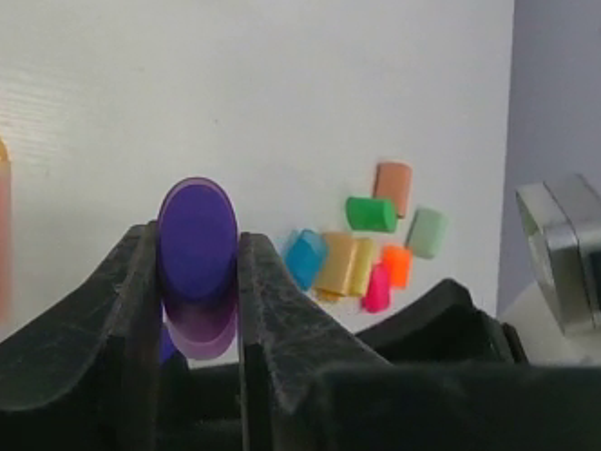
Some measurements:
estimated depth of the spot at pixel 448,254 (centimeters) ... 65.9
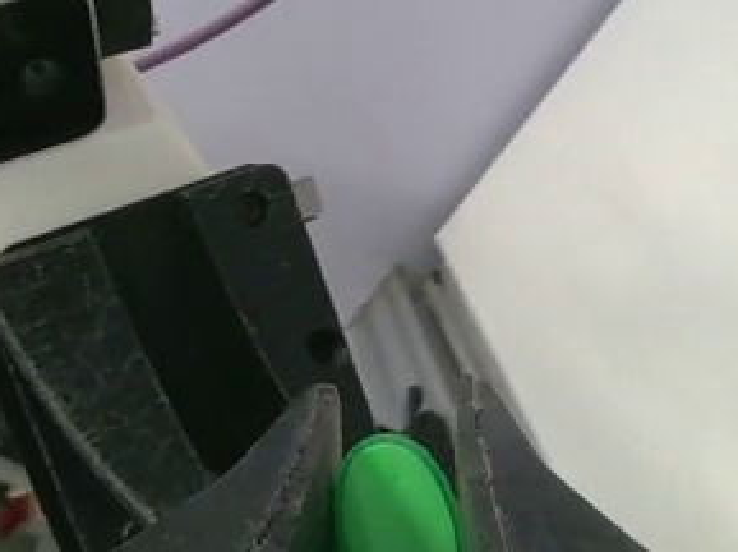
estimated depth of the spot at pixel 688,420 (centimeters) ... 48.6
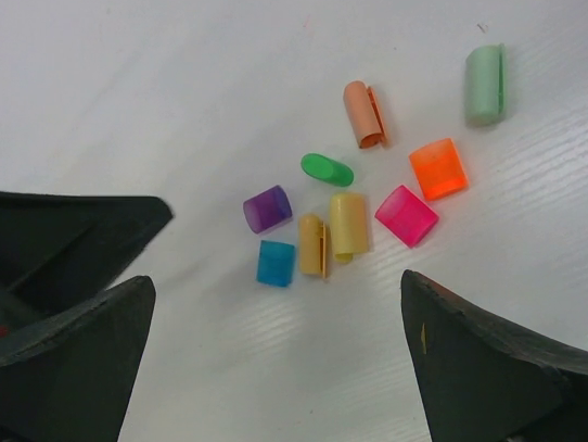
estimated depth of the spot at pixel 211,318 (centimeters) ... 34.3
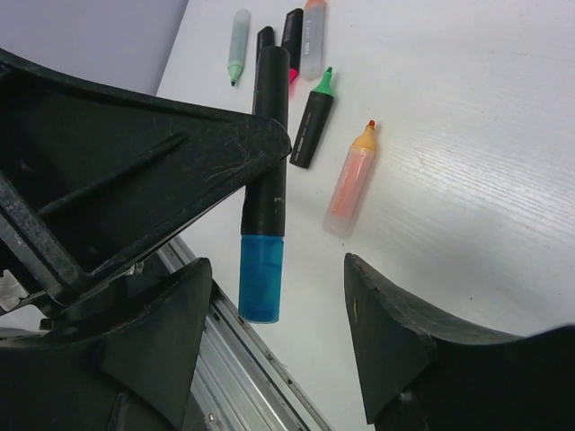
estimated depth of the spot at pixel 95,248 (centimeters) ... 10.5
